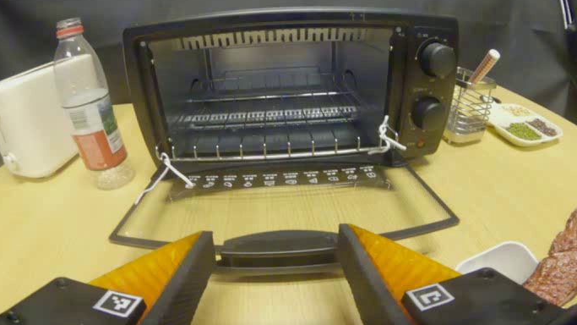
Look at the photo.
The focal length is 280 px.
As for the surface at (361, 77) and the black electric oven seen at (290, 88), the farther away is the black electric oven seen at (290, 88).
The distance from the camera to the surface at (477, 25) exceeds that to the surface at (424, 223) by 315 millimeters.
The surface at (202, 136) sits 329 millimeters from the camera.
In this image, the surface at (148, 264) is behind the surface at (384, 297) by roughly 22 millimeters.
